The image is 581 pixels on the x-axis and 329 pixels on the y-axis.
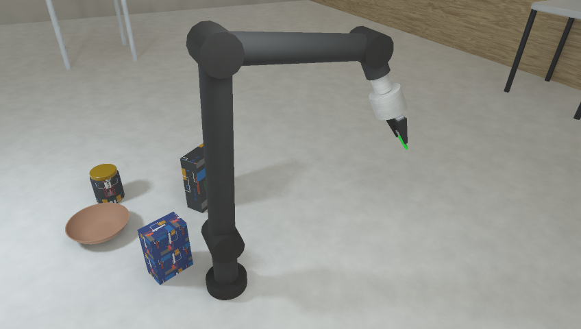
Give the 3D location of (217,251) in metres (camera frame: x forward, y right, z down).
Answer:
(0.859, -0.162, 0.194)

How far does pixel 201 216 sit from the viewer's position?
120.8 centimetres

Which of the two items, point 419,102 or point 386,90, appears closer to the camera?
point 386,90

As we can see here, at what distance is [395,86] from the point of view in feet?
3.119

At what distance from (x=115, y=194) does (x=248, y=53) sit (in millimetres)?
786

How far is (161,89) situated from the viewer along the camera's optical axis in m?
2.065

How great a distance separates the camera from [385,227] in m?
1.184

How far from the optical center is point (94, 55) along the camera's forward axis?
2526 millimetres

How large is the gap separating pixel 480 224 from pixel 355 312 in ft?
1.781

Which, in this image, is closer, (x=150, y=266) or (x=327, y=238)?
(x=150, y=266)

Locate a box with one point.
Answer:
[166, 247]

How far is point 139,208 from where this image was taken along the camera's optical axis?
1237 mm

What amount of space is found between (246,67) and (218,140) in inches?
68.85

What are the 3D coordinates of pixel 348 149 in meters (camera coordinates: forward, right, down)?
(1.580, 0.236, -0.063)

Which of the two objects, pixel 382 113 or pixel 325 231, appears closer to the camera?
pixel 382 113

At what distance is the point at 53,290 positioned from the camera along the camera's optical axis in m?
0.962

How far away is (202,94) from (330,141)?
990 mm

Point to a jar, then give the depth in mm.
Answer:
[106,184], 1196 mm

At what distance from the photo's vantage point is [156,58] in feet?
8.186

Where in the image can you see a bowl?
(97, 223)
